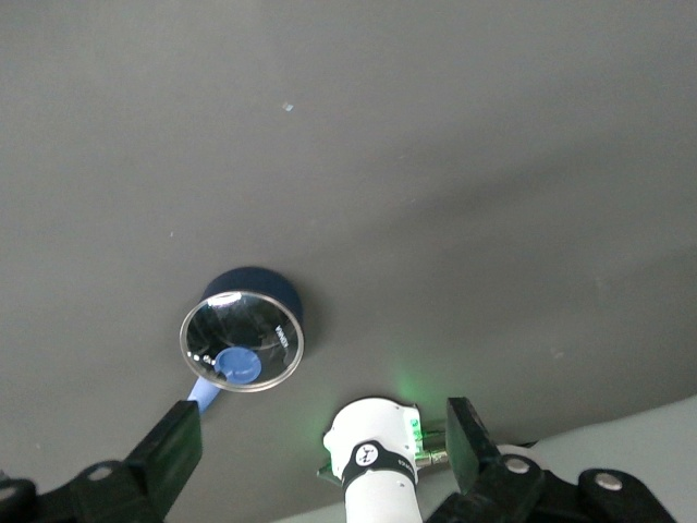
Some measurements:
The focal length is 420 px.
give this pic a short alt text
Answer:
toy pot with a clear lid on a grey surface, seen from a gripper
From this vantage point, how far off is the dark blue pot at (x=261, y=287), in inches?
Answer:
About 23.2 in
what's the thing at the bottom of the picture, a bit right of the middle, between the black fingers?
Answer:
it's a rounded white robot part with a black band and a green glow beside it.
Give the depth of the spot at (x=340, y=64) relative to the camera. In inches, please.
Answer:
About 20.5 in
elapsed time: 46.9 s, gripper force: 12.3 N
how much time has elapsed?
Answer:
46.9 s
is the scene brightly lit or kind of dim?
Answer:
kind of dim
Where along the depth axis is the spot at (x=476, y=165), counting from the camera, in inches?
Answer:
About 23.2 in
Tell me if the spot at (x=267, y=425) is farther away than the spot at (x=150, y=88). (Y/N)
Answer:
Y
